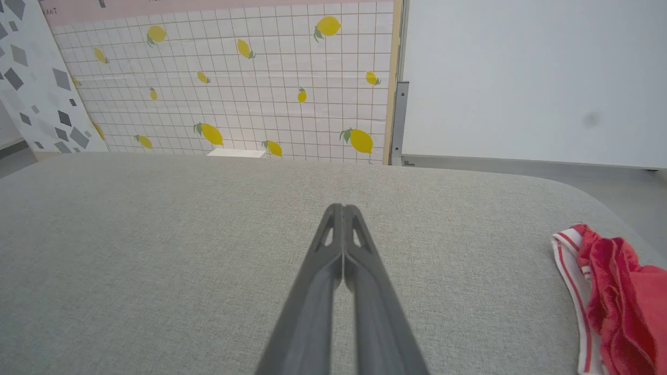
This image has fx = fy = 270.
### In terms of depth, which comes first from the camera: the spot at 114,13 or the spot at 428,291? Tell me briefly.
That's the spot at 428,291.

### Distance, the spot at 428,291 to the spot at 114,13? Tell me briefly.
Approximately 125.0 centimeters.

### The spot at 135,85 is less than 200 centimeters from camera, true? Reply YES or NO.
YES

